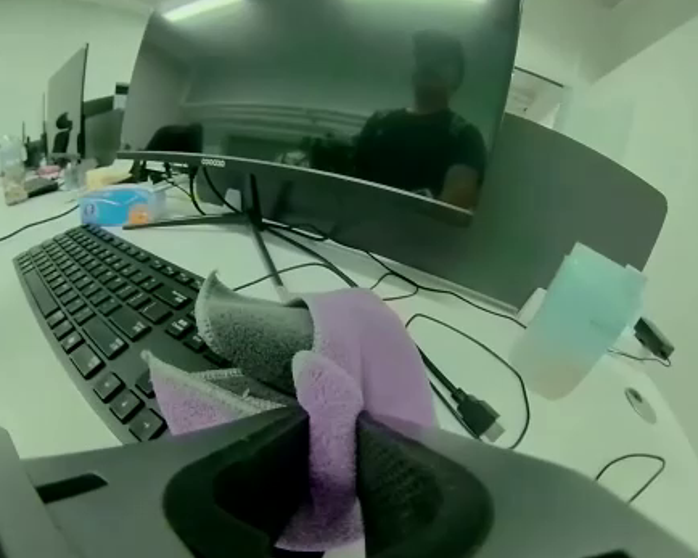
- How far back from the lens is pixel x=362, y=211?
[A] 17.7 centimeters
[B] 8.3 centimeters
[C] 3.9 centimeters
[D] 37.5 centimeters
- [D]
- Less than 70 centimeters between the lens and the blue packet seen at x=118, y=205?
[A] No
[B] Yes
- [B]
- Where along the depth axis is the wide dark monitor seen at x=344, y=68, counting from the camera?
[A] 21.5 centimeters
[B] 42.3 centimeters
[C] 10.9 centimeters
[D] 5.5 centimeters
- [A]
